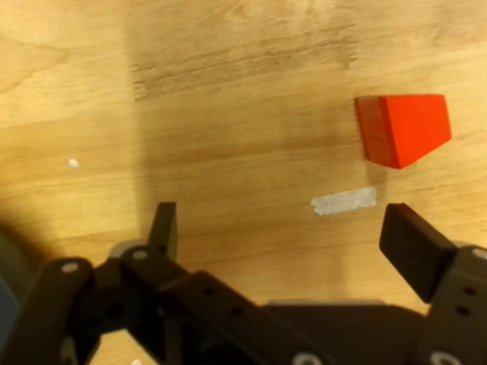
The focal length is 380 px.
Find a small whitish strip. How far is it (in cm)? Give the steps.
Position in the image: (353, 199)
Opposite edges: (315, 207), (375, 195)
Size in pixels = √((375 - 315)² + (207 - 195)²) = 61 px
Real size ≈ 3.9 cm
Distance = focal length · real size / size in pixels = 380 · 3.9 / 61 = 24.3 cm
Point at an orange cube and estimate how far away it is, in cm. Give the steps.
Position in the image: (404, 120)
Opposite edges: (402, 95), (404, 167)
Size in pixels = √((404 - 402)² + (167 - 95)²) = 72 px
Real size ≈ 3.7 cm
Distance = focal length · real size / size in pixels = 380 · 3.7 / 72 = 19.5 cm
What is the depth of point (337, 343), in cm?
8.3
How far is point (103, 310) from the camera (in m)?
0.111
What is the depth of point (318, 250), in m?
0.252
